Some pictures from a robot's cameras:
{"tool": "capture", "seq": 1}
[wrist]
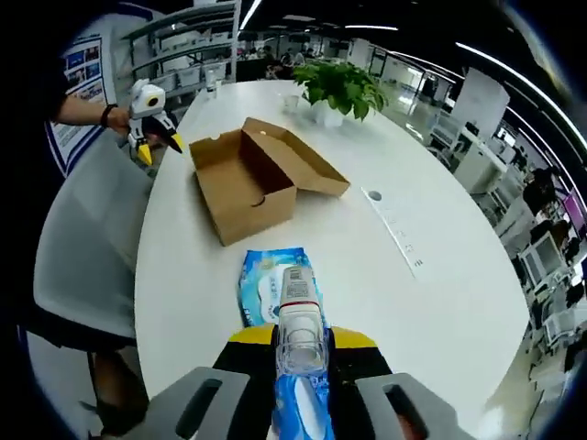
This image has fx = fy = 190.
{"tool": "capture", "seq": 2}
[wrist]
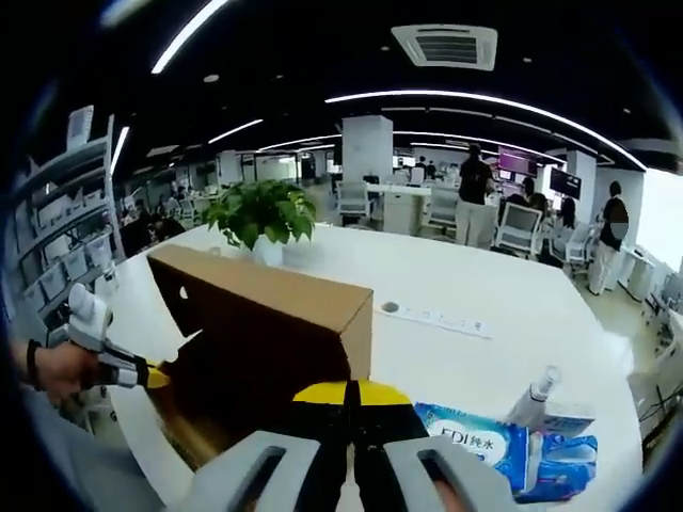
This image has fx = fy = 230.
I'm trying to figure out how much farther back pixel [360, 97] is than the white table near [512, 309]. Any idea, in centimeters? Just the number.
268.5
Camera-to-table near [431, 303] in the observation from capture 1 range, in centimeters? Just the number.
33.1
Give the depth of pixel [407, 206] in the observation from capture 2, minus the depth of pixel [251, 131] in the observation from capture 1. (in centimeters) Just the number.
252.8
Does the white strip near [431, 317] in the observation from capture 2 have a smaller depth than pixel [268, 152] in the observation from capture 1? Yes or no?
No.
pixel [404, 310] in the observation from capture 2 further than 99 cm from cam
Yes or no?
No.
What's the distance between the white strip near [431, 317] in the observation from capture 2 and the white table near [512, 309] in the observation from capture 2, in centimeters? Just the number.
24.8
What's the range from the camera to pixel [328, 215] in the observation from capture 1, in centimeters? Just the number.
42.8
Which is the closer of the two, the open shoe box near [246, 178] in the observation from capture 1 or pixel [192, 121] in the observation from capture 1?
open shoe box near [246, 178] in the observation from capture 1
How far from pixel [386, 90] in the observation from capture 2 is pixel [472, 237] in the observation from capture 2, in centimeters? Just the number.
287.0
